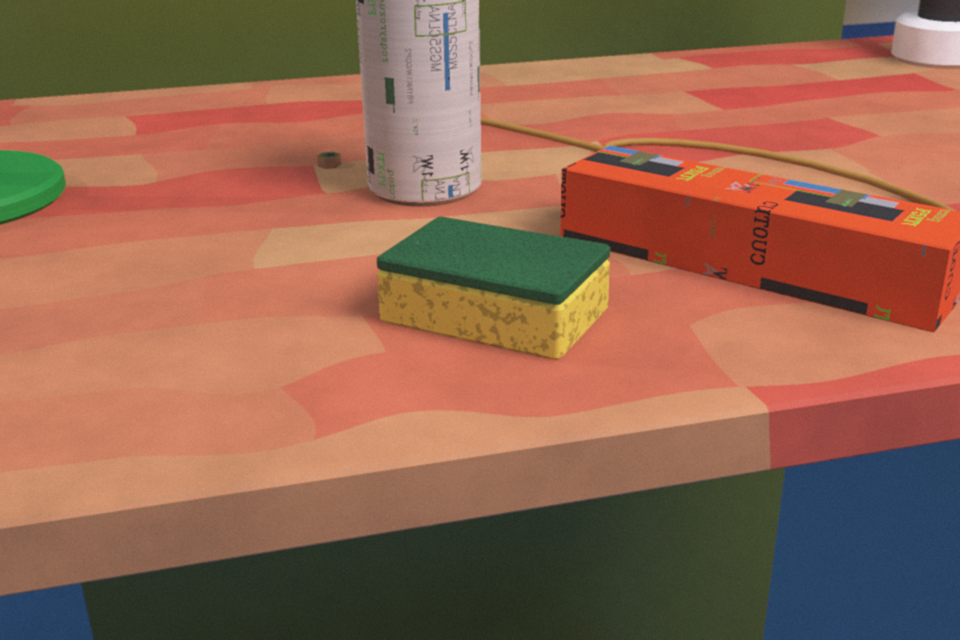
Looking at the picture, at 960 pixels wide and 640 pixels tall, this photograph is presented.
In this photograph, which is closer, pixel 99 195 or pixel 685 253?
pixel 685 253

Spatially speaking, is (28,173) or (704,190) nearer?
(704,190)

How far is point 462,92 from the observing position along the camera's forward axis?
581 mm

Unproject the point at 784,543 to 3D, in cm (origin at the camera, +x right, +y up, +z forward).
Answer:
(49.7, -36.4, 175.7)

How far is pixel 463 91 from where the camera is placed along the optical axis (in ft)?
1.91

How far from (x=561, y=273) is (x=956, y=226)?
17.2cm

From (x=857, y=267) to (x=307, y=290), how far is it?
246 millimetres

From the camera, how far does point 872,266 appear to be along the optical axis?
45.9cm

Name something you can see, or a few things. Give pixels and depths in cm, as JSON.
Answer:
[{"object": "sponge", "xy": [495, 285], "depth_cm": 43.4}]

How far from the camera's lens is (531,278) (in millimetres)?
435

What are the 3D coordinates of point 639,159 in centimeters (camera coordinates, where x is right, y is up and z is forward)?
(8.1, 8.2, 54.8)

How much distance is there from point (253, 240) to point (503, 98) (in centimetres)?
31.3

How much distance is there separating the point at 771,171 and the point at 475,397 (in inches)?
12.56

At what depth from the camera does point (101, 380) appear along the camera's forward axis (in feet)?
1.41

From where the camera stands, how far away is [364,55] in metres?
0.58

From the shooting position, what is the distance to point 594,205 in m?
0.53

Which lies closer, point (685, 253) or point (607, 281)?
point (607, 281)

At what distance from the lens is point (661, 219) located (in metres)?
0.51
